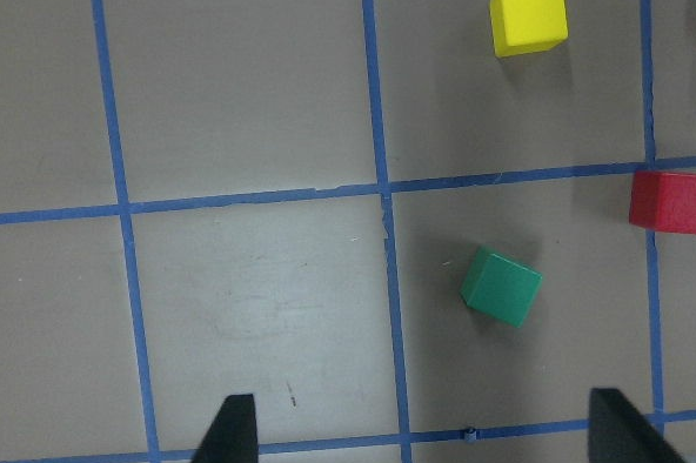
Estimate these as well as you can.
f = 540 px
Operator question: how far should I jog the arm left/right and up/down to center on the red block at 671,202?
A) right 23.1cm, then up 3.1cm
B) left 23.1cm, then down 3.1cm
C) right 23.1cm, then down 3.1cm
D) left 23.1cm, then up 3.1cm
=> A)
Along the line the hand is pointing, how far ahead of the fingertips does the red block at 671,202 lie?
A) 29.0cm
B) 8.3cm
C) 15.5cm
=> A)
